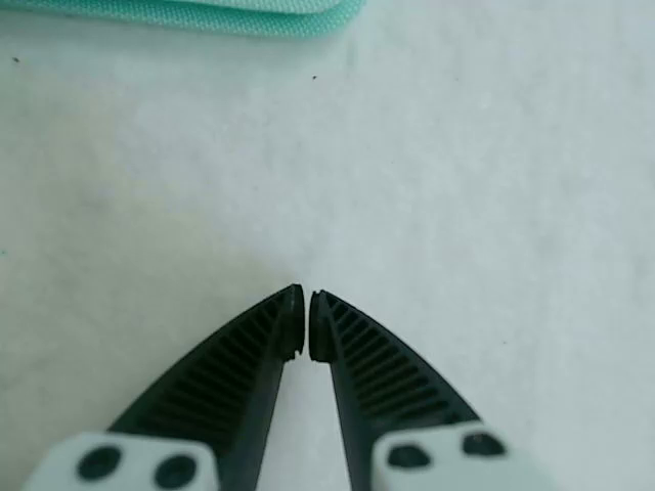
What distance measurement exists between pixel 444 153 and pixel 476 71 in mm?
40

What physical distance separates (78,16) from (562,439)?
254mm

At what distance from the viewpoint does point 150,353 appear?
0.16m

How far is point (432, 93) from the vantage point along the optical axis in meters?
0.19

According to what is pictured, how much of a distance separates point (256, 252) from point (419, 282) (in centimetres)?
6.5

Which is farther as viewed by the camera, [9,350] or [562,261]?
[562,261]

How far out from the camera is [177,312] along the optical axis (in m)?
0.16

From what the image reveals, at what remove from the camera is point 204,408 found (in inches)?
3.46

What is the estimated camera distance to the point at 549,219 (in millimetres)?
201

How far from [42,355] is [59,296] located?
20 mm

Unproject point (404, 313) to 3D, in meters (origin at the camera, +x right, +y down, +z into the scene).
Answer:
(0.027, 0.027, 0.183)

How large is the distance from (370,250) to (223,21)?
0.332ft

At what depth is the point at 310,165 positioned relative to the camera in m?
0.18

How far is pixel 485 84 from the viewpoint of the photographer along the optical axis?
19.9 centimetres

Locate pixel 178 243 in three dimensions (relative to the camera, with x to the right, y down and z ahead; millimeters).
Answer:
(-57, -1, 165)

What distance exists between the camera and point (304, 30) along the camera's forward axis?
17.7cm

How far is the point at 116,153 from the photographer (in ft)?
0.54

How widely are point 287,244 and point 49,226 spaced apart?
8.1 cm

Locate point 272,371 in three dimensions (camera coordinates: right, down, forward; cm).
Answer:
(-1.5, 3.0, 10.9)
